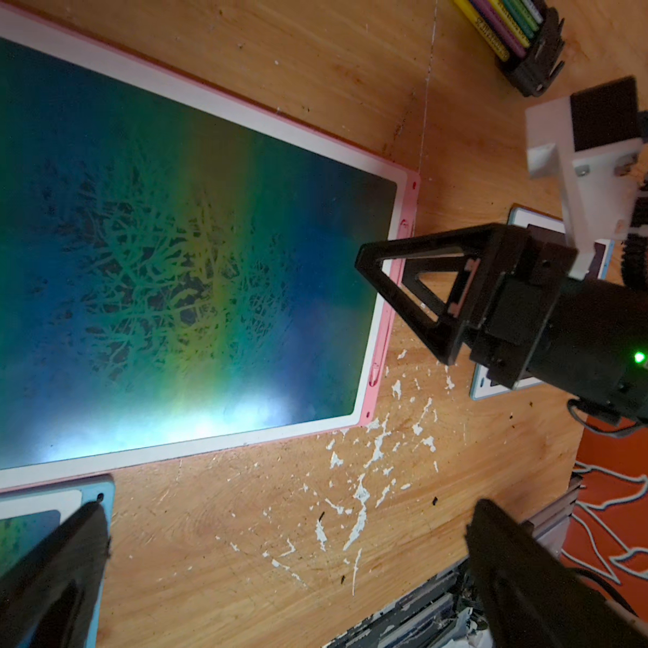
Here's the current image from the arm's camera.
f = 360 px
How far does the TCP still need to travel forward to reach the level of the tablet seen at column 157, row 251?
0.114 m

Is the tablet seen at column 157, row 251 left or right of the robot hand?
left

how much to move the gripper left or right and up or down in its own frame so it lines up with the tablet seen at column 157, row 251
0.065 m left, then 0.032 m up

